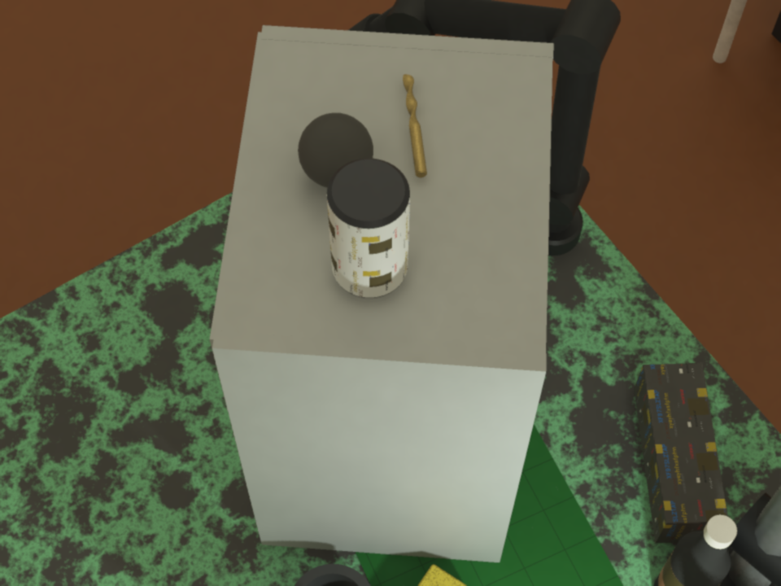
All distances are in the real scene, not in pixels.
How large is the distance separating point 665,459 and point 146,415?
632 millimetres

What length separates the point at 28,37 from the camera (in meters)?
2.802

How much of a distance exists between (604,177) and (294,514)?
1353 millimetres

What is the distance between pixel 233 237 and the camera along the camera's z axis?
3.885 ft

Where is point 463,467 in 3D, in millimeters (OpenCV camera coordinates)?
(72, 172, 1324)

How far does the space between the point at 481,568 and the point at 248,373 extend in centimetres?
52.8

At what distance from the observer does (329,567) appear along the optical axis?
5.008 feet

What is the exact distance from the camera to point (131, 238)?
2.568 meters

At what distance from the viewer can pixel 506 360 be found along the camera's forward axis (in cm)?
112.6

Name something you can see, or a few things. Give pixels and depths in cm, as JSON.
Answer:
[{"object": "ball", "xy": [332, 146], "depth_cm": 115.5}, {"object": "box", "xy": [678, 449], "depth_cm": 157.3}]

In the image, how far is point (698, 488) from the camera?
1.550m

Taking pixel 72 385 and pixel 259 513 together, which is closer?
pixel 259 513

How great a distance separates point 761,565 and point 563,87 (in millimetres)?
561

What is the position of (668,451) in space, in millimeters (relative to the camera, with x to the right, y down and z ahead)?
(324, 185, 1572)

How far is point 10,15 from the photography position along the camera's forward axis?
2.830 m

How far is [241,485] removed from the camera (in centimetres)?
162.4

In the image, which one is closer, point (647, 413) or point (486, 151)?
point (486, 151)

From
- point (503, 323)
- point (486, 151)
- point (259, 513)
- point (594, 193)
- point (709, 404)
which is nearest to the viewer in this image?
point (503, 323)
